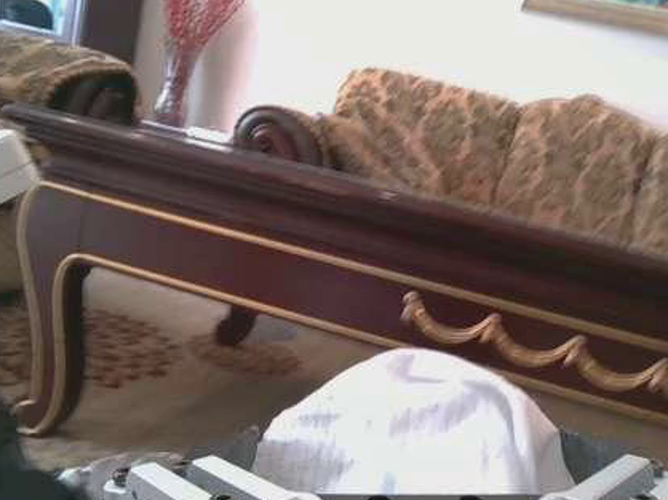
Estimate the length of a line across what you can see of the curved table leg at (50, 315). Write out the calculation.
Physical size ≈ 38.2 cm
Edge pixels: (48, 432), (54, 193)
Size in the image = √((54 − 48)² + (432 − 193)²) = 239 px
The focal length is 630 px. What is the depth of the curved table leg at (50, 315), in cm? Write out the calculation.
Distance from the camera = focal length × physical size / size in the image = 630 × 38.2 / 239 = 100.7 cm
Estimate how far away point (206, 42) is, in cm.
297.8
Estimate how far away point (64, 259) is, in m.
0.940
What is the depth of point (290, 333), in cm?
191.0
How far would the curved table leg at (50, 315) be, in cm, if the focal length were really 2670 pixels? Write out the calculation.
Distance from the camera = focal length × physical size / size in the image = 2670 × 38.2 / 239 = 426.8 cm
